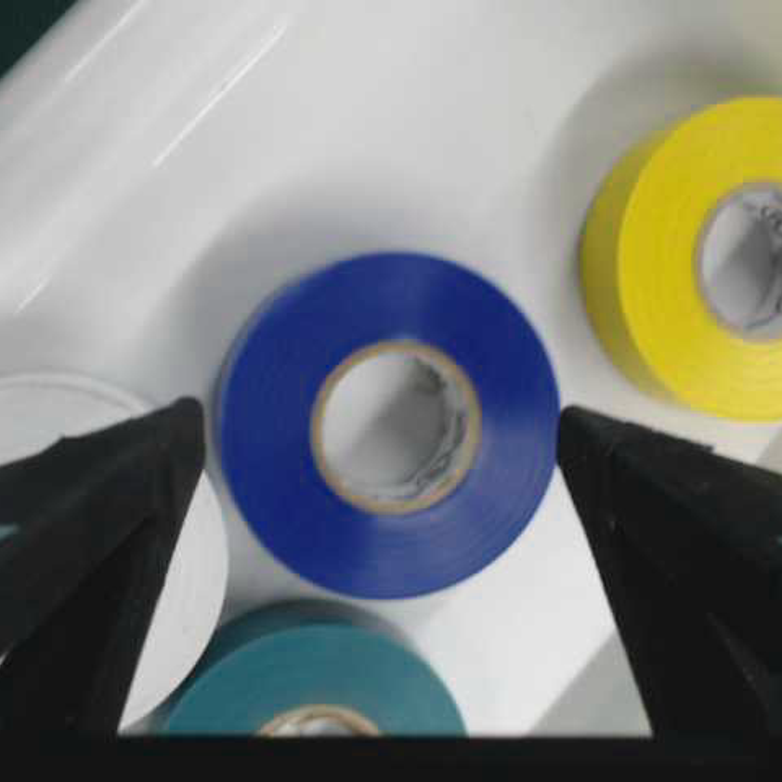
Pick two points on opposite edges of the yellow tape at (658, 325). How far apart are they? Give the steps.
Actual size ≈ 7.4 cm
Edges: (738, 100), (738, 417)
Size in pixels = 417 - 100 = 317 px
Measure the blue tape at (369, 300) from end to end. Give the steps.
Actual size ≈ 7.5 cm
Edges: (233, 496), (545, 355)
Size in pixels = √((545 - 233)² + (496 - 355)²) = 342 px
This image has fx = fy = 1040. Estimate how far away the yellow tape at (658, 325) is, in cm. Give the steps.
Distance from the camera = focal length × actual size / size in pixels = 1040 × 7.4 / 317 = 24.3 cm
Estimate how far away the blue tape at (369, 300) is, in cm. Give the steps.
Distance from the camera = focal length × actual size / size in pixels = 1040 × 7.5 / 342 = 22.8 cm
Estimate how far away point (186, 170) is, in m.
0.23
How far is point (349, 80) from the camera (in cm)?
23.5
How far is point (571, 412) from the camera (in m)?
0.16
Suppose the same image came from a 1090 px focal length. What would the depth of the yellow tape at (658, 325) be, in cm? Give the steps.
Distance from the camera = focal length × actual size / size in pixels = 1090 × 7.4 / 317 = 25.4 cm
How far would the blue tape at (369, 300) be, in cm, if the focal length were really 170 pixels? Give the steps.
Distance from the camera = focal length × actual size / size in pixels = 170 × 7.5 / 342 = 3.7 cm
